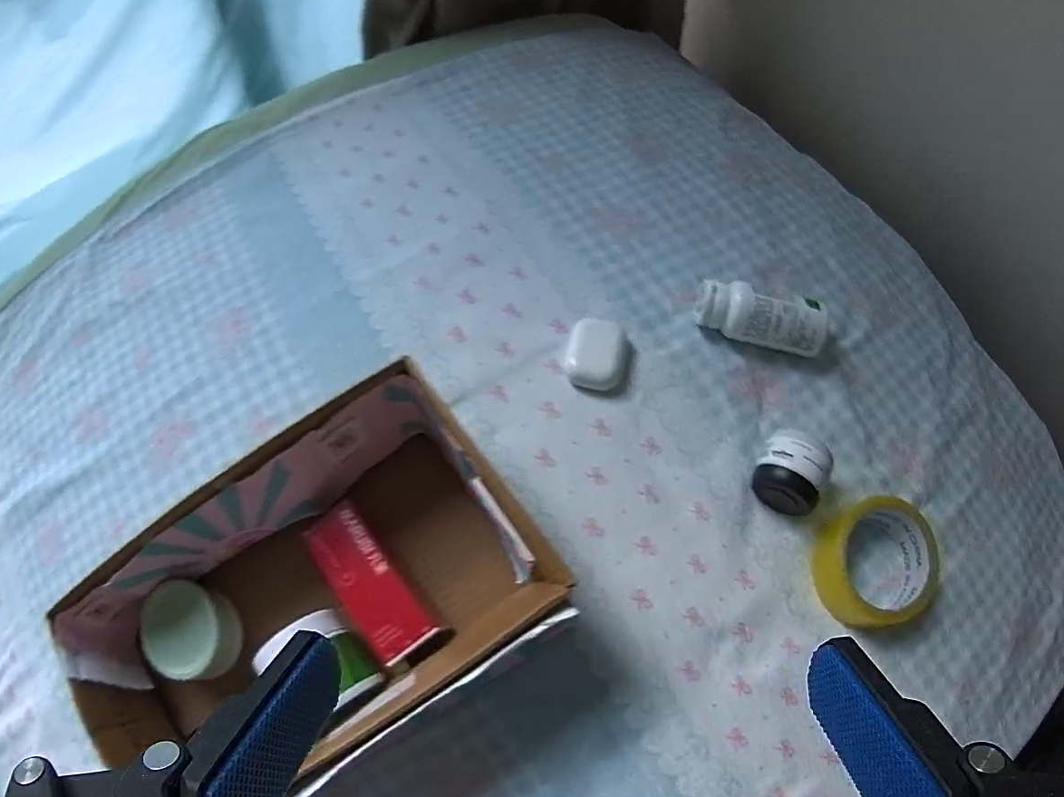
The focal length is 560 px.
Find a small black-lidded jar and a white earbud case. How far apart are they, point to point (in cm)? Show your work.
Small black-lidded jar: pixel (792, 471), depth ~ 37.1 cm
White earbud case: pixel (595, 353), depth ~ 41.7 cm
Offset across the image ~ 16.3 cm
Depth offset = 41.7 - 37.1 = 4.6 cm
Total distance = sqrt(offset across the image**2 + depth offset**2) = sqrt(16.3**2 + 4.6**2) = 16.9 cm
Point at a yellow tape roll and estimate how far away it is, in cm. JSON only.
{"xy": [875, 560], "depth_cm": 39.6}
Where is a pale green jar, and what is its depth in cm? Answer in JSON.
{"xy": [188, 630], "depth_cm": 29.8}
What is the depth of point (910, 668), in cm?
36.9
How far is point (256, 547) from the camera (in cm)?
35.6
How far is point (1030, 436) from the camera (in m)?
0.450
